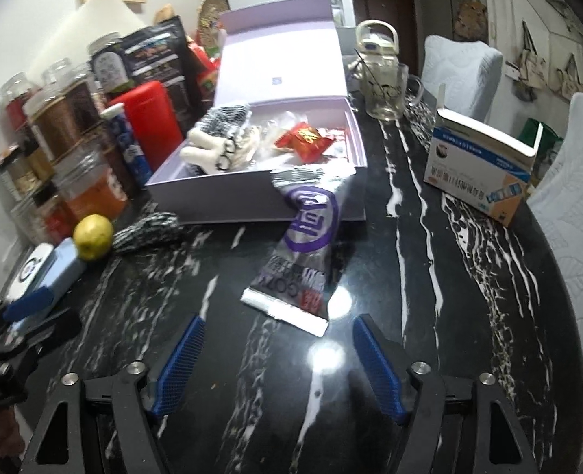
Q1. Report the depth value at the red snack packet at (305, 140). I need it in millimetres.
A1. 279 millimetres

Q2. Which is farther away in this picture, the carton at (482, 162) or the spot at pixel (378, 374)?
A2. The carton at (482, 162)

Q3. Depth comparison between the spot at pixel (405, 264) and the rolled checked cloth at (146, 226): which is farther?
A3. The rolled checked cloth at (146, 226)

Q4. I want the one farther from the camera, the open lilac box at (243, 201) or the spot at pixel (338, 319).
A4. The open lilac box at (243, 201)

Q5. Which of these two is further from the camera: the spot at pixel (311, 333), the spot at pixel (308, 437)?
A5. The spot at pixel (311, 333)

Q6. Find the distance between the spot at pixel (423, 315) and the camera. I need it in millimetres.
A6. 158 millimetres

